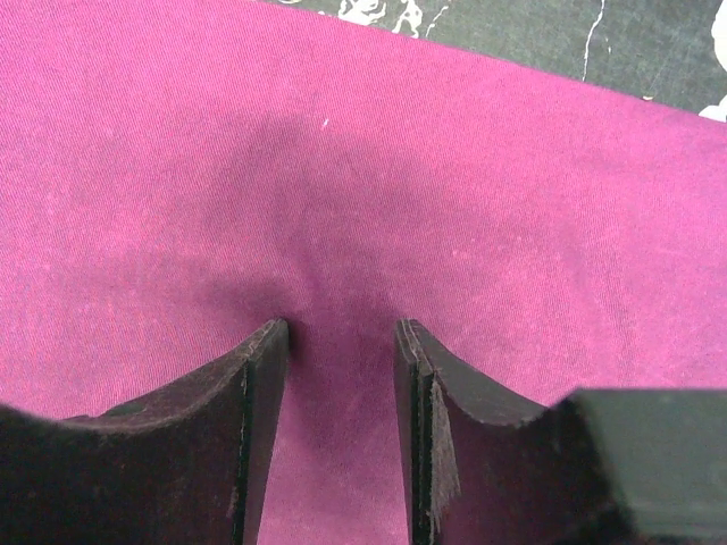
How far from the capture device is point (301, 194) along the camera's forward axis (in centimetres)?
14.2

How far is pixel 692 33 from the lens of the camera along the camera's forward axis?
0.146m

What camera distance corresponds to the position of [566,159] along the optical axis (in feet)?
0.487

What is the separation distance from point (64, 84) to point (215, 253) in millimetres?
67

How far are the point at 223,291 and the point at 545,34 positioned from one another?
0.133 m

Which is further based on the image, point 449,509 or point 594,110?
point 594,110

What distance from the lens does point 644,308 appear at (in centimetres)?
15.9

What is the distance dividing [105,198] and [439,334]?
11.6 centimetres

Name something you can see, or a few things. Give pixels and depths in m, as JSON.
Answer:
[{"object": "cloth", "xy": [170, 170], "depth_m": 0.138}, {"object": "dark marbled tabletop", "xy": [568, 34], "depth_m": 0.143}]

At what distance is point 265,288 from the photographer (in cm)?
14.5

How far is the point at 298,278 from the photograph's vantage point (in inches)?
5.70

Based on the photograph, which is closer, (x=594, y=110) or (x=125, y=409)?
(x=125, y=409)

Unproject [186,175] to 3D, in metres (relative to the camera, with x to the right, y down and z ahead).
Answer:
(-0.055, -0.032, 0.139)

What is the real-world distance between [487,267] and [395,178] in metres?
0.043

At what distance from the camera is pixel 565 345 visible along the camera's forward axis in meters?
0.157

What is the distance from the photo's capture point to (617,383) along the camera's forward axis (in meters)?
0.161

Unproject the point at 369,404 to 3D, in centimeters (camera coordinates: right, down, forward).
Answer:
(0.2, 4.4, 15.4)

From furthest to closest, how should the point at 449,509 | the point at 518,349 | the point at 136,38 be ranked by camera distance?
the point at 518,349 > the point at 136,38 > the point at 449,509
